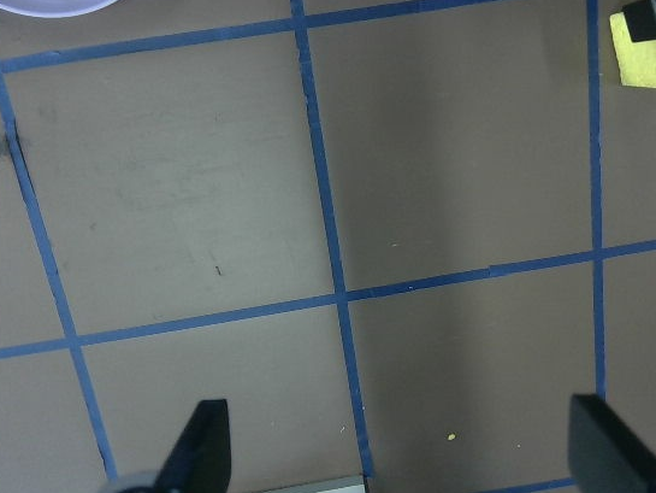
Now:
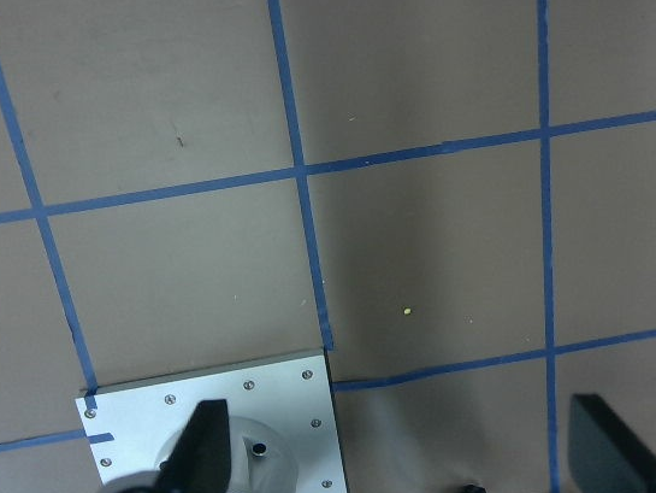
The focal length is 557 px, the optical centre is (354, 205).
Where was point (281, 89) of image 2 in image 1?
[322, 217]
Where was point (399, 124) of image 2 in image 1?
[444, 249]
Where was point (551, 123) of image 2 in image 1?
[605, 245]
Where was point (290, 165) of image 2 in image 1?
[331, 292]
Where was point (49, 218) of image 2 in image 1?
[83, 348]
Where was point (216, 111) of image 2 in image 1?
[255, 240]
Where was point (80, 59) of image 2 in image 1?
[117, 192]
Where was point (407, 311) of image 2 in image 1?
[451, 437]
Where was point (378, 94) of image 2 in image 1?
[423, 220]
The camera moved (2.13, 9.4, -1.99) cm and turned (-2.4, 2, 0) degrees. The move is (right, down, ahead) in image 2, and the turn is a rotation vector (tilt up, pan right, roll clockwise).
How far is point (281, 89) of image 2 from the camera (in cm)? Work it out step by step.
Match in image 1: (322, 217)
Lens distortion: small
Corrected for the turn = (322, 217) rotated by (2.4, -2, 0) degrees = (302, 194)
Parallax in y = 194 - 89 = 105 px
Pixels from centre = 194 - 205 = -11 px
Depth = (focal length × move down - pixels from centre × move ahead) / parallax = (557 × 9.4 - (-11) × (-1.99)) / 105 = (5235.8 - 21.89) / 105 = 5213.91 / 105 = 49.7 cm
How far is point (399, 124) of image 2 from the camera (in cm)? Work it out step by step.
Match in image 1: (444, 249)
Lens distortion: small
Corrected for the turn = (444, 249) rotated by (2.4, -2, 0) degrees = (424, 225)
Parallax in y = 225 - 124 = 101 px
Pixels from centre = 225 - 205 = 20 px
Depth = (focal length × move down - pixels from centre × move ahead) / parallax = (557 × 9.4 - 20 × (-1.99)) / 101 = (5235.8 - (-39.8)) / 101 = 5275.6 / 101 = 52.2 cm
